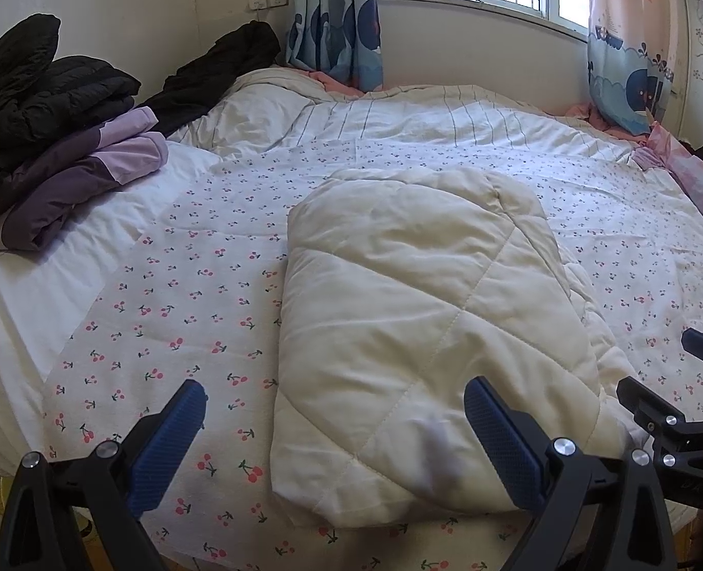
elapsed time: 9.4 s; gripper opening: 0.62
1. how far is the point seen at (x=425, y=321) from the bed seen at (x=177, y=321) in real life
9.8 inches
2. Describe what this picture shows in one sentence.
A folded cream quilted item lies on a bed covered with a cherry-print sheet, with dark clothes piled at the left, curtains by a window at the back, and black and blue gripper parts in the foreground.
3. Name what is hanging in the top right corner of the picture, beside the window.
It is a pink and blue patterned curtain.
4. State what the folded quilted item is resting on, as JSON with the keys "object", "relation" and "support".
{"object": "folded cream quilted item", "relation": "on", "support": "white sheet with a red cherry print"}
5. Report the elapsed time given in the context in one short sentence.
The elapsed time is 9.4 s.
